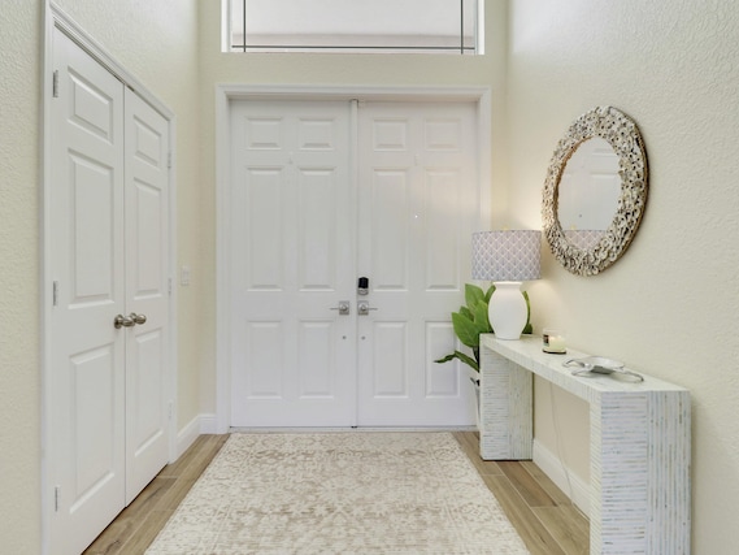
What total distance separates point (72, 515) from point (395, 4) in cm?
356

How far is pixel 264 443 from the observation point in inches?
114

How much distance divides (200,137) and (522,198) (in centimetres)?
226

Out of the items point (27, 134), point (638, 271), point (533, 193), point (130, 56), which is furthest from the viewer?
point (533, 193)

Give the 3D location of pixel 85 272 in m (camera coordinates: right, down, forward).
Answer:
(-1.16, -0.02, 1.74)

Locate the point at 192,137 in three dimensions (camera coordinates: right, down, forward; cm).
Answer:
(-120, -96, 294)

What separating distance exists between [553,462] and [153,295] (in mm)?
2399

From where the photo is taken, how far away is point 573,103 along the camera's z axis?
2.28 metres

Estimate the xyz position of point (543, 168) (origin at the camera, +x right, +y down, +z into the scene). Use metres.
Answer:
(1.02, -0.64, 2.62)

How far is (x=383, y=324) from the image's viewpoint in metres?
3.21

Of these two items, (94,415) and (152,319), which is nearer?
(94,415)

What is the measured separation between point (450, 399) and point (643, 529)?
1742 millimetres

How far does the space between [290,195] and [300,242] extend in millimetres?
345

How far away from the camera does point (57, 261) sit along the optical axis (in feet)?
5.14

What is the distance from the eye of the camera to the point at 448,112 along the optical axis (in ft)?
10.6

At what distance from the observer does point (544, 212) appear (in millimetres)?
2530

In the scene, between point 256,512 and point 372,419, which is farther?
point 372,419

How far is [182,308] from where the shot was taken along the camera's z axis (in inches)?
108

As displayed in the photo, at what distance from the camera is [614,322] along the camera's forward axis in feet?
6.33

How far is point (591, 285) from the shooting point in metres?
2.12

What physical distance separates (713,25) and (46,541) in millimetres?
2809

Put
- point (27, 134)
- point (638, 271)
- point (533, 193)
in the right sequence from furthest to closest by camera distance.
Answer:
point (533, 193), point (638, 271), point (27, 134)

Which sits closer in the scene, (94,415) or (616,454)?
(616,454)
